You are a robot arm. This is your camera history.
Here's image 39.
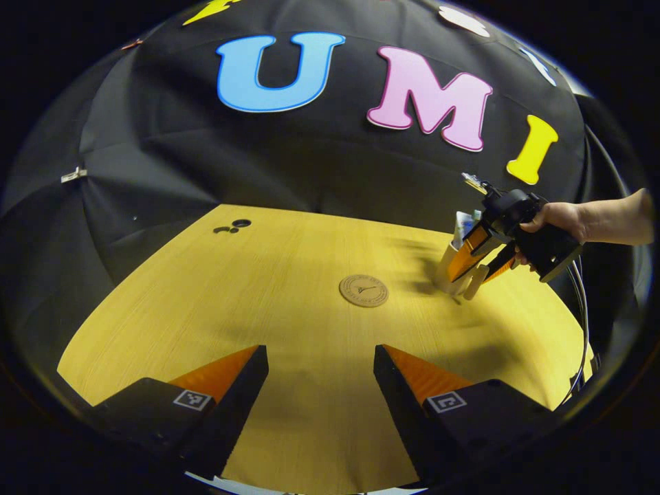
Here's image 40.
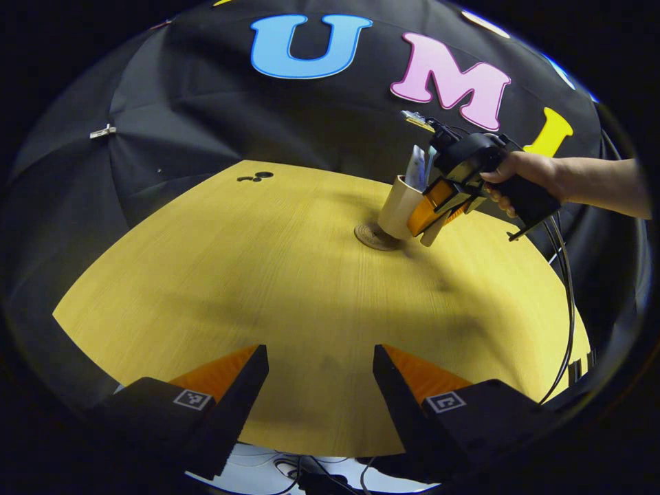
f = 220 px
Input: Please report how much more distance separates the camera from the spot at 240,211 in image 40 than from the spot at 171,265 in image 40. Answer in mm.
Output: 143 mm
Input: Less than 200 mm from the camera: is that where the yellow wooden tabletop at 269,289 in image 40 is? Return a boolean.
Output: false
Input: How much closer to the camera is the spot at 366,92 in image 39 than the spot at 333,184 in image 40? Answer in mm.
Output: 171 mm
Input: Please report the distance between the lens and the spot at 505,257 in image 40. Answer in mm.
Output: 451 mm
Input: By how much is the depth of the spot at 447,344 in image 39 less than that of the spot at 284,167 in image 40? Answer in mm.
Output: 379 mm
